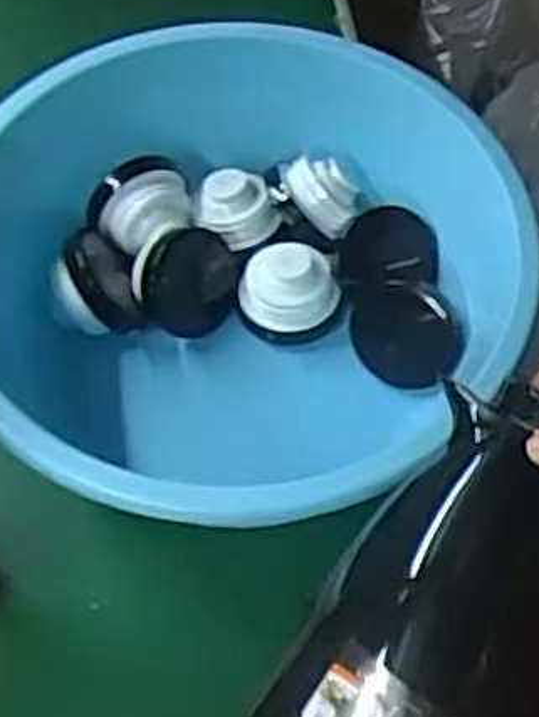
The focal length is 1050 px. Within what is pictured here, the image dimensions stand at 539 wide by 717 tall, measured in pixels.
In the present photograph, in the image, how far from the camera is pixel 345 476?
56.2cm

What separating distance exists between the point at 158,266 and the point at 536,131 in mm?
528

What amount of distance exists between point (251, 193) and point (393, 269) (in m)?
0.116

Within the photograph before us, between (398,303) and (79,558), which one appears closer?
(79,558)

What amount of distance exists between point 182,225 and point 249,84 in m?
0.112

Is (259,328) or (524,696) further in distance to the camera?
(259,328)

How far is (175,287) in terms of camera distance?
2.468 feet

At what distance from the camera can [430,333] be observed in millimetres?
747

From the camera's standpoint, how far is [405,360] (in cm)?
74.7

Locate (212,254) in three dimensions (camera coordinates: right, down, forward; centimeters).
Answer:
(-4.0, -7.4, 75.6)

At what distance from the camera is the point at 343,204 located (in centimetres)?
75.0

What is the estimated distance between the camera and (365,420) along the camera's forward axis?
0.738 metres

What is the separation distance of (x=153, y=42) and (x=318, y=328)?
0.223 meters

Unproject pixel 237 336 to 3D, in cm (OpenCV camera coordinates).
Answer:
(-2.2, -1.6, 75.4)

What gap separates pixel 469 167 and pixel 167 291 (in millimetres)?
227

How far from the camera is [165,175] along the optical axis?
2.449 ft

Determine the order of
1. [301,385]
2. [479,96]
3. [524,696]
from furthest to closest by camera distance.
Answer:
[479,96]
[301,385]
[524,696]

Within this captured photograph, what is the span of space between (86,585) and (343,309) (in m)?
0.257

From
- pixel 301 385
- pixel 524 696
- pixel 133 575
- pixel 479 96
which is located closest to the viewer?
pixel 524 696

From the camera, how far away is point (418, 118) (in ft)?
2.375

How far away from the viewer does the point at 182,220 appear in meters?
0.746

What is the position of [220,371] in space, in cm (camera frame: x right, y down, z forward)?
(-3.4, 0.9, 74.8)

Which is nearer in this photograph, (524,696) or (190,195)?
(524,696)
